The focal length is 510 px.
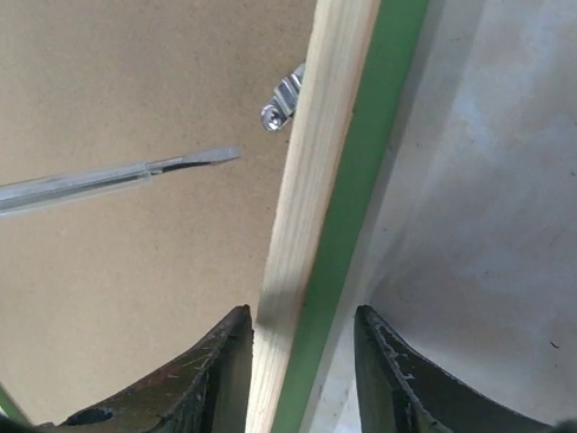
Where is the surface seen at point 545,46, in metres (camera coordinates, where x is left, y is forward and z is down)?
(-0.051, 0.099, -0.033)

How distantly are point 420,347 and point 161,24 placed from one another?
4.81 inches

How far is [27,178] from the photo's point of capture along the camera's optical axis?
0.263 metres

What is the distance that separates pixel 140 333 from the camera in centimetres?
22.6

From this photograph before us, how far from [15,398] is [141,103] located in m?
0.308

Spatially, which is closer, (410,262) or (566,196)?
(566,196)

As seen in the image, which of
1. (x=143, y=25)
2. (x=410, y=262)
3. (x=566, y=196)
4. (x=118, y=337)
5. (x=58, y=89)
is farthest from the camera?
(x=118, y=337)

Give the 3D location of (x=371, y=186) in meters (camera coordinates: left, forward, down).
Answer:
(-0.022, 0.134, -0.008)

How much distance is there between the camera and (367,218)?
0.139 m

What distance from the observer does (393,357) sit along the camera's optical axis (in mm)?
98

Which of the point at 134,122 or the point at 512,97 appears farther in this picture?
the point at 134,122

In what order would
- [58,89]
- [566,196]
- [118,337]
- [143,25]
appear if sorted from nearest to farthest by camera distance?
[566,196]
[143,25]
[58,89]
[118,337]

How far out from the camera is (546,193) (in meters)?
0.106

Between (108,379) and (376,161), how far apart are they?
201mm

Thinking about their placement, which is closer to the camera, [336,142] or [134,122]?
[336,142]

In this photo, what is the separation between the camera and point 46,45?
20.9 centimetres

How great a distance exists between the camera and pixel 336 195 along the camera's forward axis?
12.3 centimetres

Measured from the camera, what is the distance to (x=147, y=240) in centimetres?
20.0

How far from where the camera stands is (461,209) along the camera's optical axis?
12.0 cm

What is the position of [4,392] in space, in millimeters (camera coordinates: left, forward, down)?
(221, 401, 137)

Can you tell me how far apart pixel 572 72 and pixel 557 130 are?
0.011 metres

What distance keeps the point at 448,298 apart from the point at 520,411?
0.110 feet

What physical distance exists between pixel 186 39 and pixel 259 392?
0.112m
